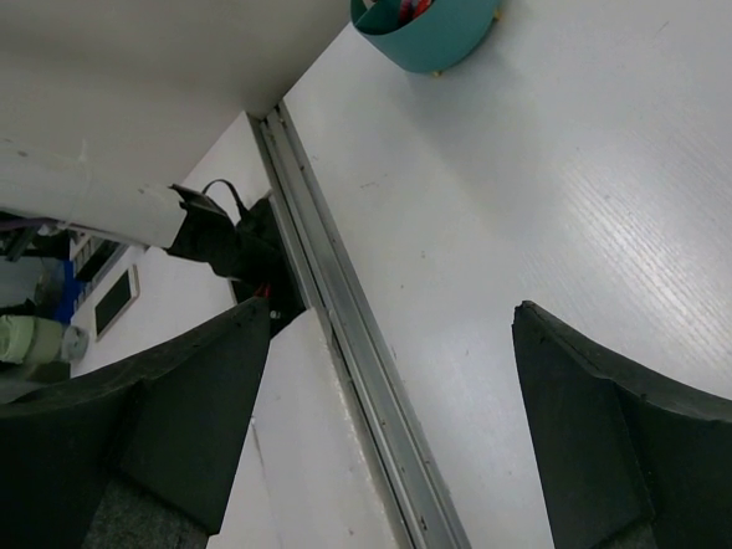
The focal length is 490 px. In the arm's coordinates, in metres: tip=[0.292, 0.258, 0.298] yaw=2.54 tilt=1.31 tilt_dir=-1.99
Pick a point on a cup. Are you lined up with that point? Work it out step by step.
Cup: at (435, 21)
Where the gripper would land if lowered straight down: (616, 388)
Offset right in the image ≈ -0.096 m
Offset up in the image ≈ 0.342 m
Image right, in the arm's axes = (cos(yaw), sin(yaw)) = (cos(2.54), sin(2.54)) = (-0.824, 0.566)
Image up, in the arm's axes = (-sin(yaw), cos(yaw)) = (-0.566, -0.824)
Move = offset right × image right + offset up × image up = -0.096 × (-0.824, 0.566) + 0.342 × (-0.566, -0.824) = (-0.114, -0.336) m
Target = tip + move = (0.292, 0.258) + (-0.114, -0.336) = (0.178, -0.078) m
Length of the move = √((-0.114)² + (-0.336)²) = 0.355 m
Lined up (within 0.02 m)? 0.355 ≥ 0.02, so no
